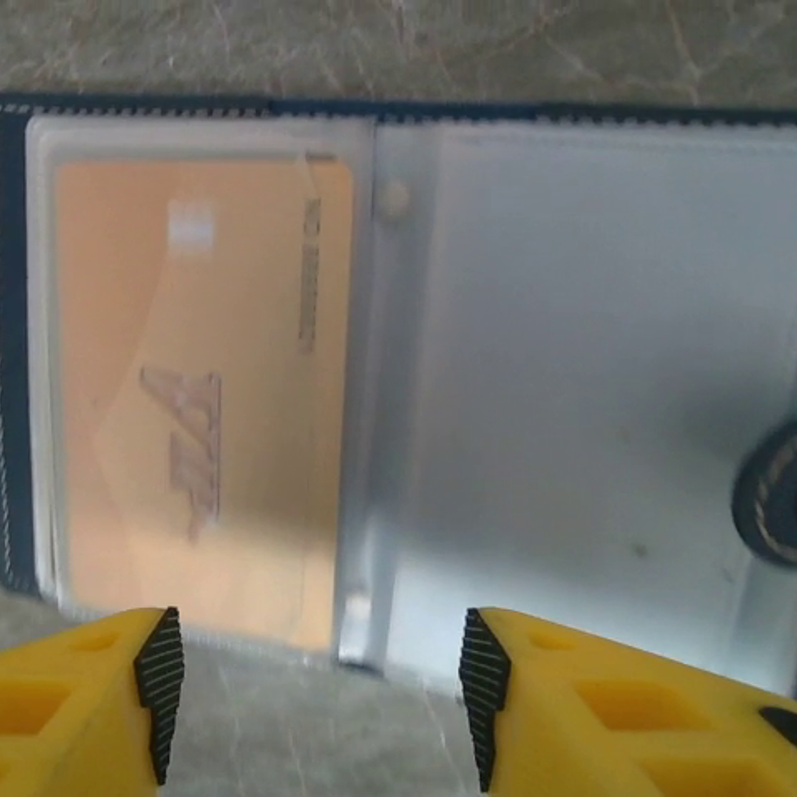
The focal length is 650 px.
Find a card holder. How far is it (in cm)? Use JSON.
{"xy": [578, 382], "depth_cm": 9.9}
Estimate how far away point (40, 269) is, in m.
0.121
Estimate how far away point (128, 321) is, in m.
0.116
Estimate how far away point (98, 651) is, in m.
0.075
